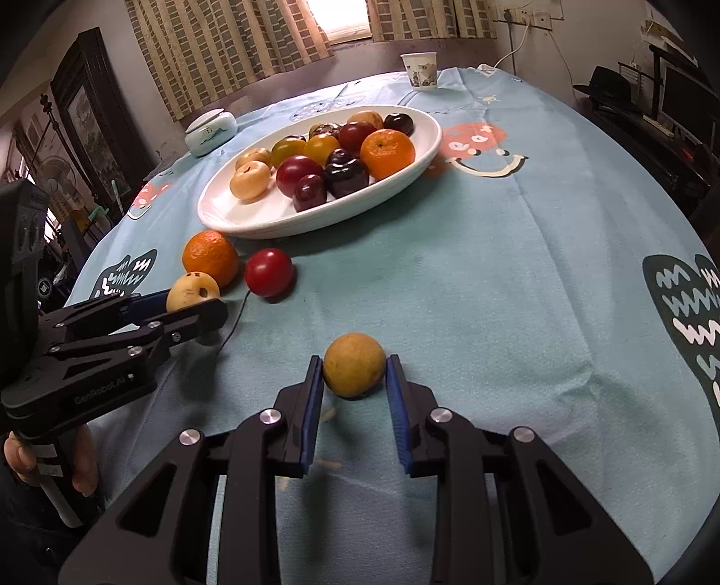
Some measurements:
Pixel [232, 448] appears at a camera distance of 6 cm.
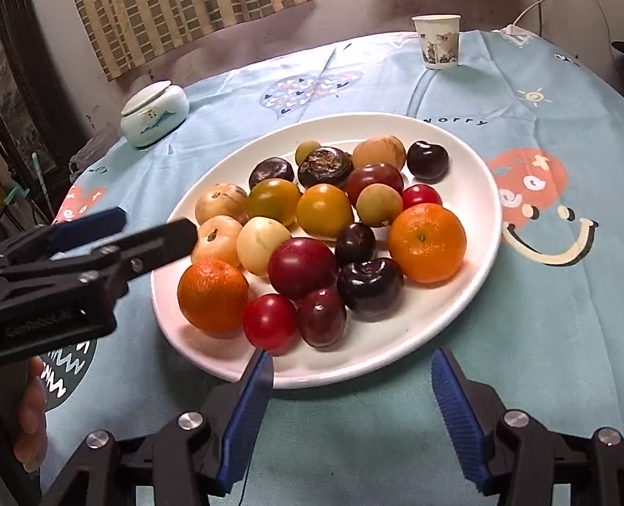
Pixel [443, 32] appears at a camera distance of 37 cm.
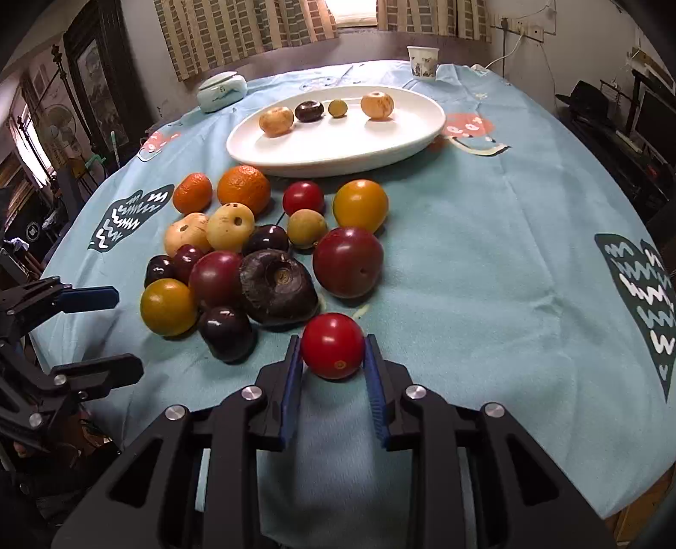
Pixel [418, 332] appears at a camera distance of 13 cm.
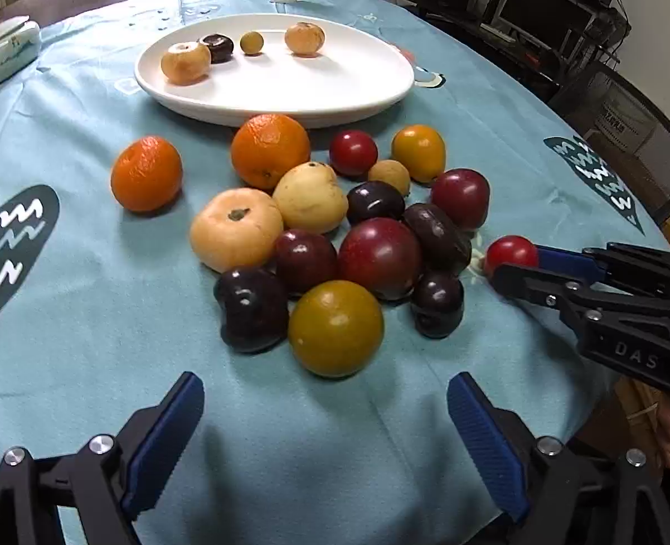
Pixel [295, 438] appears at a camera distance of 12 cm.
